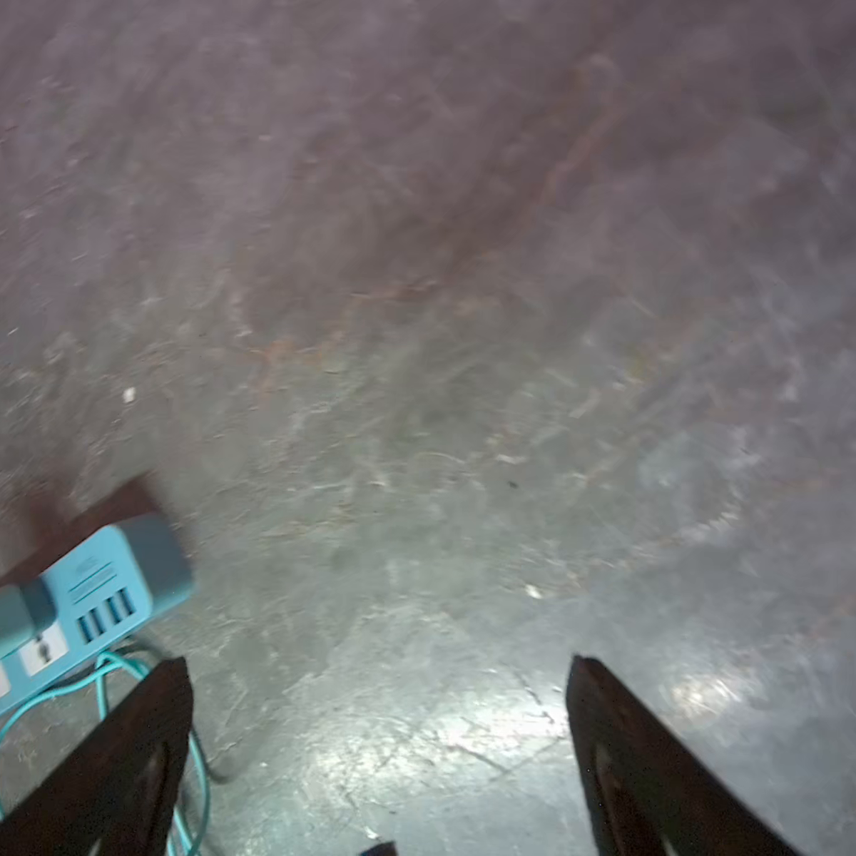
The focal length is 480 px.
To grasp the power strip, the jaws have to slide left.
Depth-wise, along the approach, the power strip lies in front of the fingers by 11.7cm.
